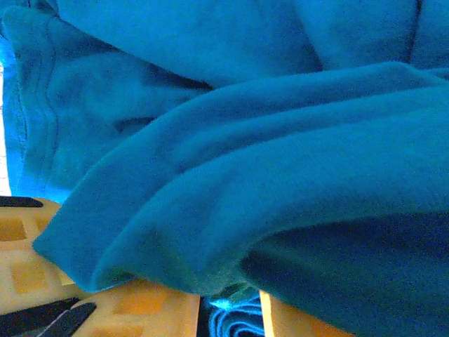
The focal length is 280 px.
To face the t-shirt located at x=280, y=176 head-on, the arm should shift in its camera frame up.
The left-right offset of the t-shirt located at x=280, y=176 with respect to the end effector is 1.0 cm right.
